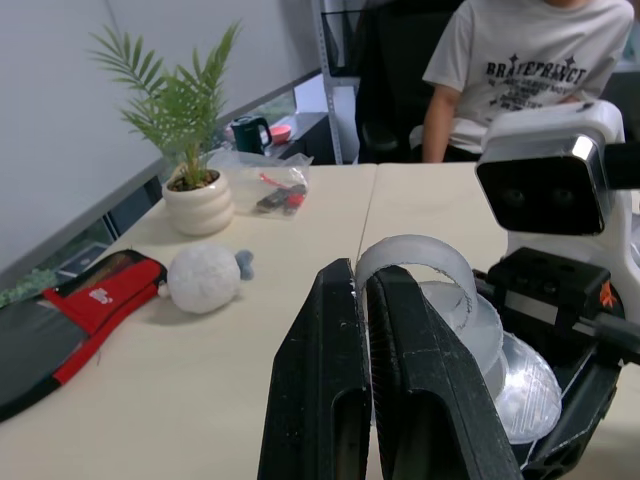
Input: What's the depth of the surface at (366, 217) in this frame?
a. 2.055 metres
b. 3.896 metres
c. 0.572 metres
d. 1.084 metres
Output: c
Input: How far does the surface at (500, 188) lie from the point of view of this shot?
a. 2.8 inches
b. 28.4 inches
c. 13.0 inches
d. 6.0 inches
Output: d
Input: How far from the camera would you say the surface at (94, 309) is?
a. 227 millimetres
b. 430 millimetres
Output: b
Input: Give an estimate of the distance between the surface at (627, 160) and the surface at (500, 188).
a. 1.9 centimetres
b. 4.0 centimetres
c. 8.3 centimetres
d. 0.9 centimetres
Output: b
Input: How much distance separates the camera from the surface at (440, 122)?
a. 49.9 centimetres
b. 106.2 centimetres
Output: b
